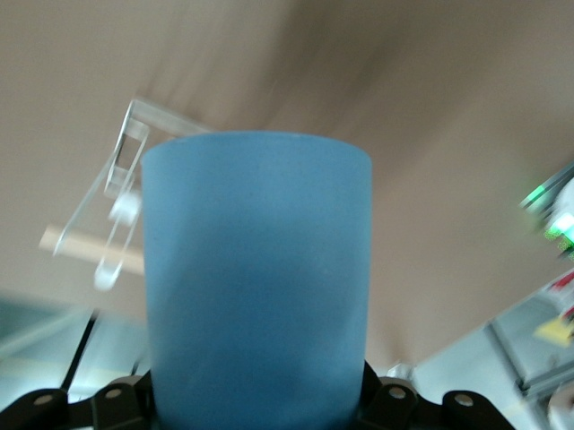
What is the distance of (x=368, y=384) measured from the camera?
0.127 m

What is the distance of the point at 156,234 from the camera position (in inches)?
3.91

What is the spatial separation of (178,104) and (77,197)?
212 mm

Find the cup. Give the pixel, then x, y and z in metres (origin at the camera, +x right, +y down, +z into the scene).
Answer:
(257, 277), at (-0.008, 0.015, 0.090)

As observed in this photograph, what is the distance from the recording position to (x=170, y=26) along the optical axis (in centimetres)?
35.0

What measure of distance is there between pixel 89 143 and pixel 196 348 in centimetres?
42.5

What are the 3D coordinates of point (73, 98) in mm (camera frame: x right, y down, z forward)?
(-246, -137, 391)

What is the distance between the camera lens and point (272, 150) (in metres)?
0.087

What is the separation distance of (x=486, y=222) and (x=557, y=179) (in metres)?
0.116

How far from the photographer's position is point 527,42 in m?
0.387

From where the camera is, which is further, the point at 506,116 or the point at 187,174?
the point at 506,116

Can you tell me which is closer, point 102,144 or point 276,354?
point 276,354

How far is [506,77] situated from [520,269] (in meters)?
0.426

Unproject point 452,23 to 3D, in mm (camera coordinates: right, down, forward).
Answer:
(174, -209, 368)

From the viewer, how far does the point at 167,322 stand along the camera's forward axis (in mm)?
99

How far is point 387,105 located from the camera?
1.398ft

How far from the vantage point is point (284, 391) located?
3.72 inches

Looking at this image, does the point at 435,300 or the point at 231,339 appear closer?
the point at 231,339
